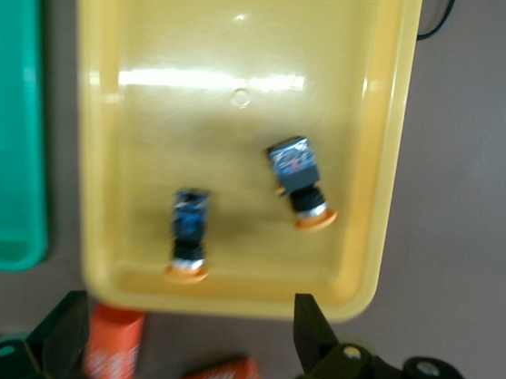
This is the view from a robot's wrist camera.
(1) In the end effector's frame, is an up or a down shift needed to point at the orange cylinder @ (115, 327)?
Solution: Down
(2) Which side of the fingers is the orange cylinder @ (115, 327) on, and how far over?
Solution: Left: 8.2 centimeters
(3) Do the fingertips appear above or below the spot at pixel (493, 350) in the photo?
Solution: Above
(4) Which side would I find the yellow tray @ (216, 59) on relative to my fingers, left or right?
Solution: Right
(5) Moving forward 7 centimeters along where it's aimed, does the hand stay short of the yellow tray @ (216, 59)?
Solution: Yes
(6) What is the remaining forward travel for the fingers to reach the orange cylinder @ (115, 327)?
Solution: About 14.9 centimeters
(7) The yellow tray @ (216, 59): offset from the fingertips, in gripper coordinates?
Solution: Right: 1.1 centimeters / up: 14.3 centimeters / forward: 16.0 centimeters
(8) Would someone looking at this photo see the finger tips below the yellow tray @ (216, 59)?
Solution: Yes
